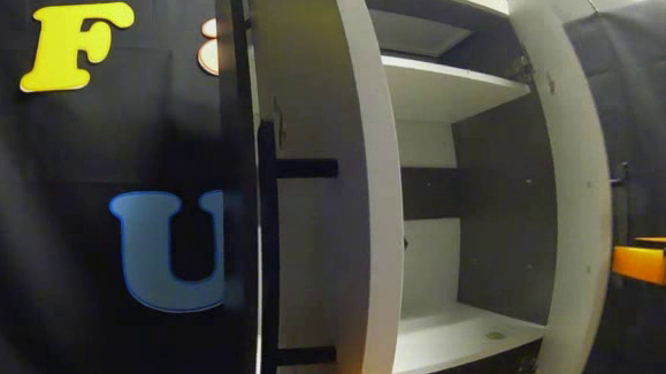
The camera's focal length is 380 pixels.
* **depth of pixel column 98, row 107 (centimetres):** 68.9
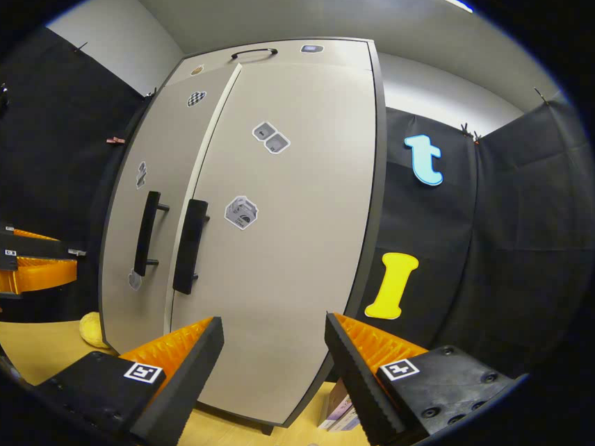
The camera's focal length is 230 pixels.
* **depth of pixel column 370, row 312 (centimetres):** 78.7
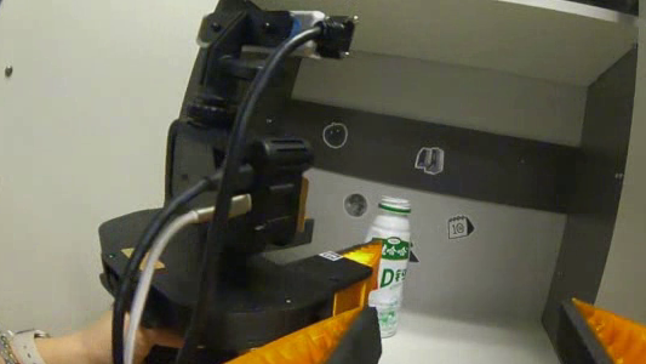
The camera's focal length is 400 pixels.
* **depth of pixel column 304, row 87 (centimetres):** 60.6
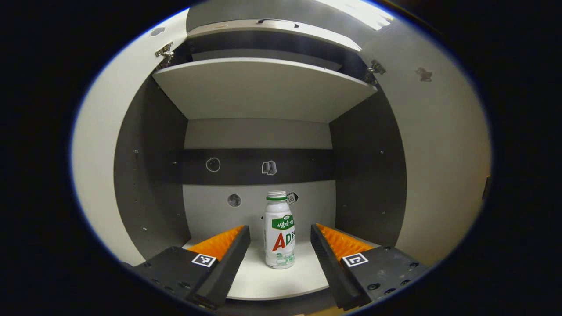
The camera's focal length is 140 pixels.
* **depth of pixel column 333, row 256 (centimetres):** 7.6
